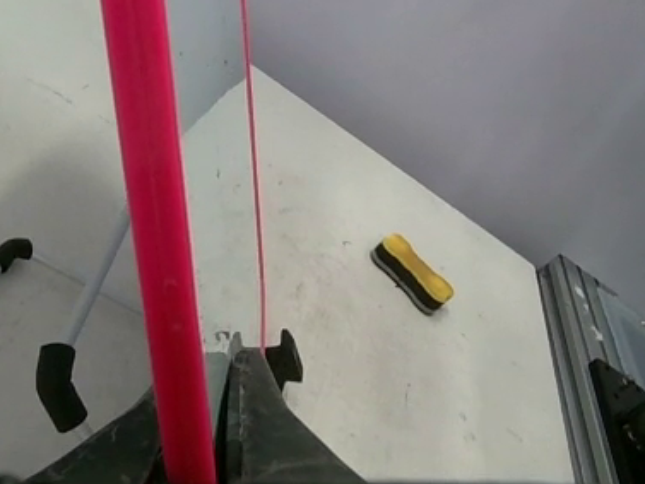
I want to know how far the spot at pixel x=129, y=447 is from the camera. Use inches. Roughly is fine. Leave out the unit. 3
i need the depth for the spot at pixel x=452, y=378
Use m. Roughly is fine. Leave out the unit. 0.51
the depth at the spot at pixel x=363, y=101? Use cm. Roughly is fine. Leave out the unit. 78
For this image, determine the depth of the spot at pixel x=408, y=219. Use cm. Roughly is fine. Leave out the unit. 67
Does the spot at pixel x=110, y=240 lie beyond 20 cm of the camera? yes
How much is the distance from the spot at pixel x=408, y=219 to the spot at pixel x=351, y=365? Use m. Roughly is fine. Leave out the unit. 0.25
